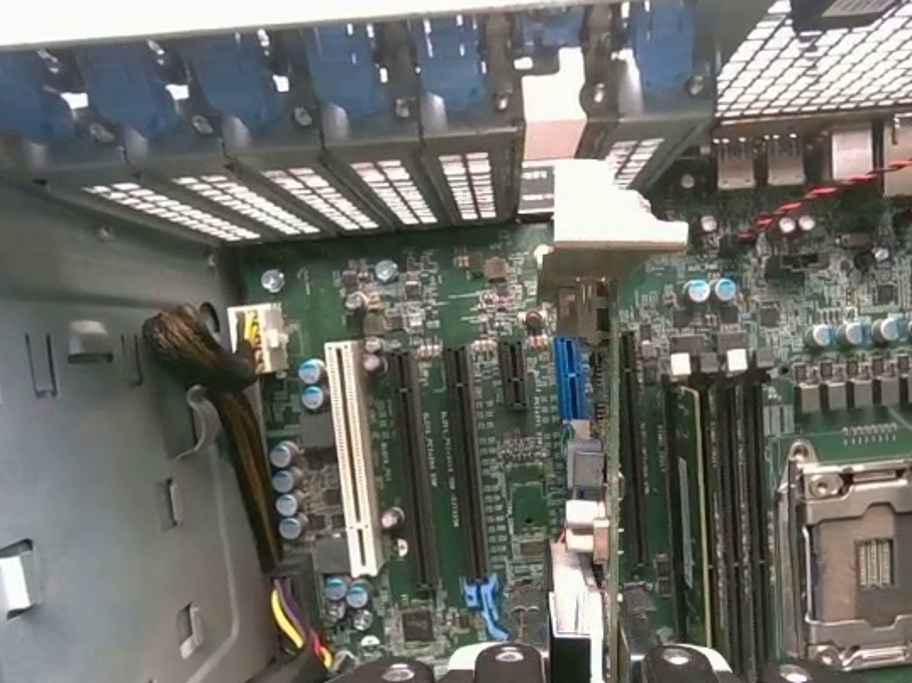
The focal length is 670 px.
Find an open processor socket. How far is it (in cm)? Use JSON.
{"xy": [873, 563], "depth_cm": 26.3}
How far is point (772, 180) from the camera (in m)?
0.232
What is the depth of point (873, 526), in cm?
26.0
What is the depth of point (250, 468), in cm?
23.9
